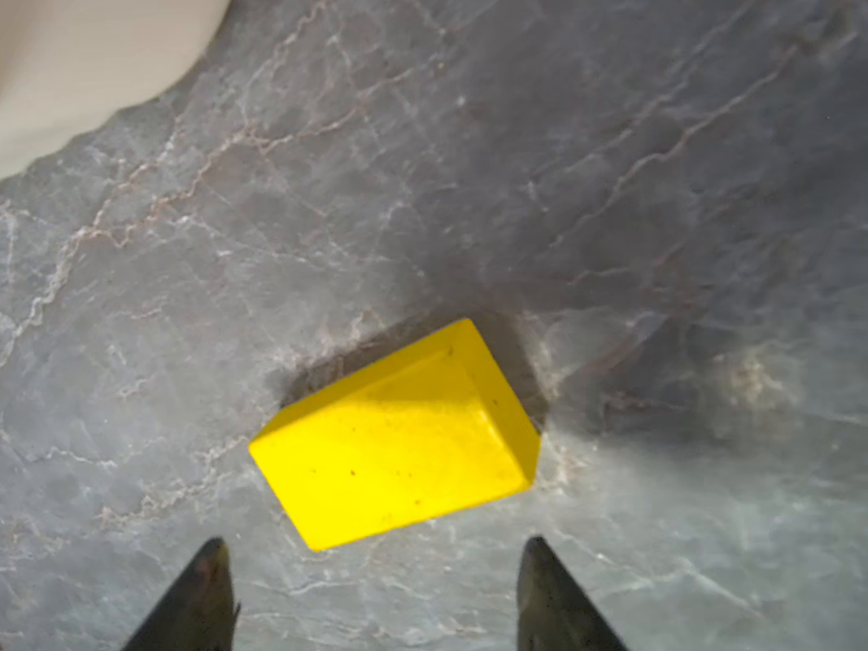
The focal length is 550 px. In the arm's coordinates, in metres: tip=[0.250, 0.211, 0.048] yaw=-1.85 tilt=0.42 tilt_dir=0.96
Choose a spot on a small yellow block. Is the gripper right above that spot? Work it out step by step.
Small yellow block: at (411, 443)
Where the gripper would land: (412, 488)
Offset right in the picture ≈ -0.001 m
Offset up in the picture ≈ 0.010 m
Picture right, in the arm's axes = (cos(yaw), sin(yaw)) = (cos(-1.85), sin(-1.85)) = (-0.276, -0.961)
Picture up, in the arm's axes = (-sin(yaw), cos(yaw)) = (0.961, -0.276)
Move = offset right × picture right + offset up × picture up = -0.001 × (-0.276, -0.961) + 0.010 × (0.961, -0.276) = (0.010, -0.002) m
Goal = tip + move = (0.250, 0.211) + (0.010, -0.002) = (0.260, 0.209) m
Length of the move = √(0.010² + (-0.002)²) = 0.010 m
Lined up (within 0.02 m)? 0.010 < 0.02, so yes
